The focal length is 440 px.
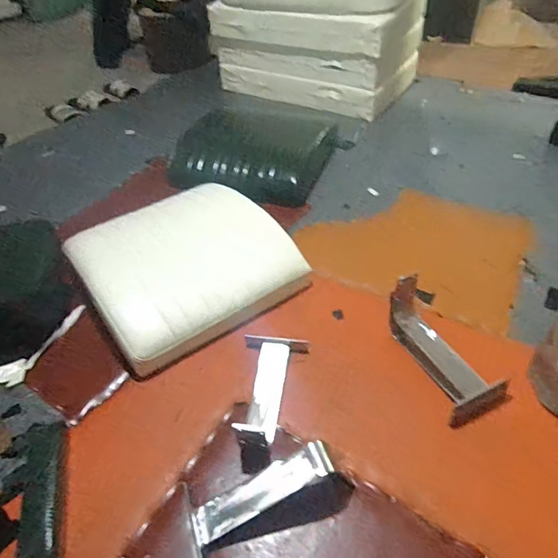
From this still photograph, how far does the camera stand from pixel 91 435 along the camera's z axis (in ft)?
2.925

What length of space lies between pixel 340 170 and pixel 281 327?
79.6 centimetres

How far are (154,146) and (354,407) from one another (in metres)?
1.666

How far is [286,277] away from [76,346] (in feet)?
1.784

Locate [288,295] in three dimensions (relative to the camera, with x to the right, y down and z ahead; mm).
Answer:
(25, 42, 1137)

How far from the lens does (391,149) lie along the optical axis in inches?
68.66

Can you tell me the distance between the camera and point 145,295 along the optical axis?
1.043m

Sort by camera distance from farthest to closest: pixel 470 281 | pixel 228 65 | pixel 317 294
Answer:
pixel 228 65
pixel 470 281
pixel 317 294

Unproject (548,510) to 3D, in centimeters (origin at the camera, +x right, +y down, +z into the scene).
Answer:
(47.6, 40.7, 78.5)

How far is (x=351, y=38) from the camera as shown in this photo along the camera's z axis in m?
1.795

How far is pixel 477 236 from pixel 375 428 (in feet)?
2.666

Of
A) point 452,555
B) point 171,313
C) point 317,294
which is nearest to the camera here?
point 452,555

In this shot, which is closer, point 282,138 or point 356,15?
point 282,138

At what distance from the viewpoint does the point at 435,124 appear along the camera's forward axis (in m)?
1.823

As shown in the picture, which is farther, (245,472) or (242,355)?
(242,355)

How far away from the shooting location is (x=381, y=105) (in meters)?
2.013

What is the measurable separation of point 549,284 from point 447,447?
0.561 metres

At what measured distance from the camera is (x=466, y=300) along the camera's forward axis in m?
1.416

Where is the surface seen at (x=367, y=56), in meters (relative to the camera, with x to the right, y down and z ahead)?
(0.366, -0.915, 1.832)

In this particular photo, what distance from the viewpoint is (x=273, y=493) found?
0.750 metres

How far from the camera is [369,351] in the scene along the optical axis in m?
1.042

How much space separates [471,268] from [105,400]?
1133 mm
